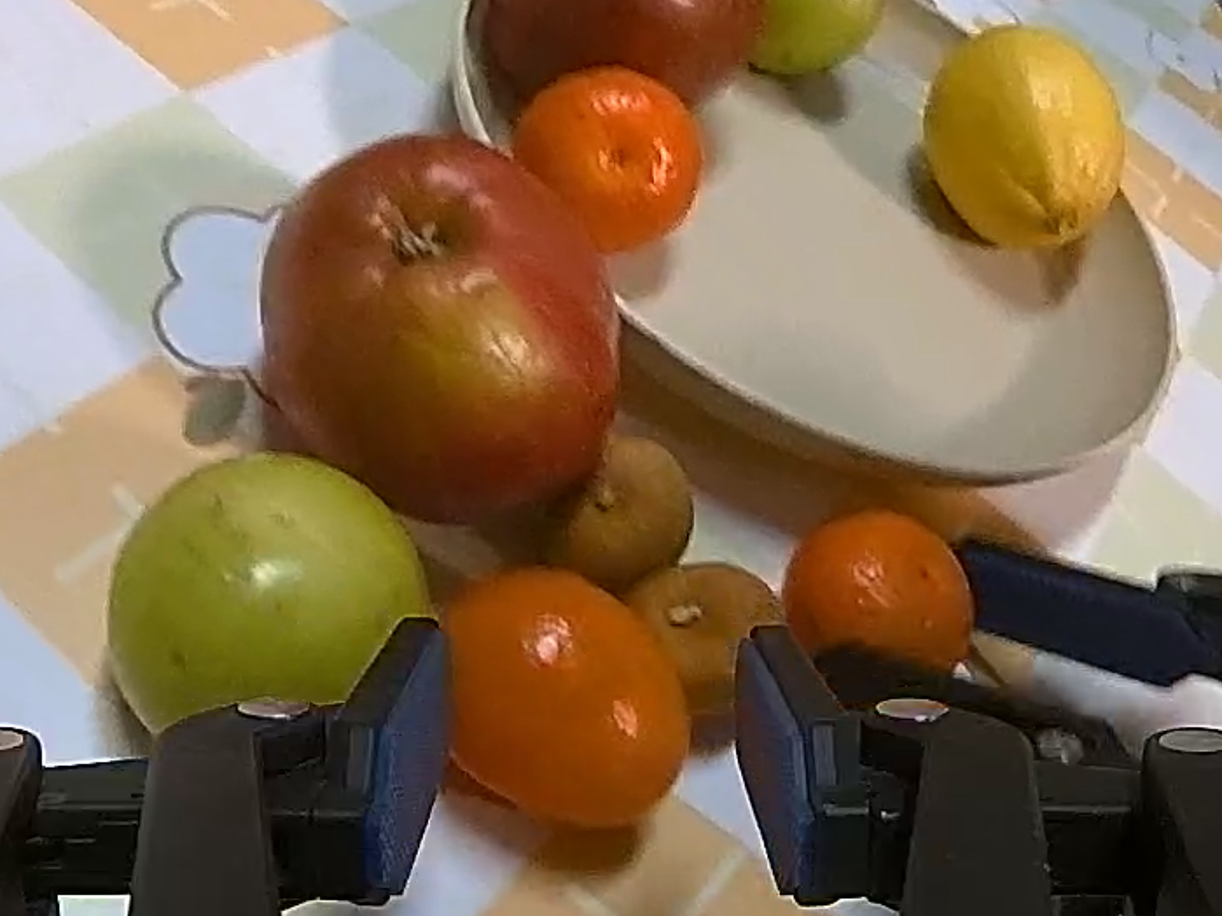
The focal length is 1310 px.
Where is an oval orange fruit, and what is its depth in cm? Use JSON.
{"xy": [563, 694], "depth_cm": 18.3}
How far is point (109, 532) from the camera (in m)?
0.207
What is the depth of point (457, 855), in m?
0.192
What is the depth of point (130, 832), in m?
0.095
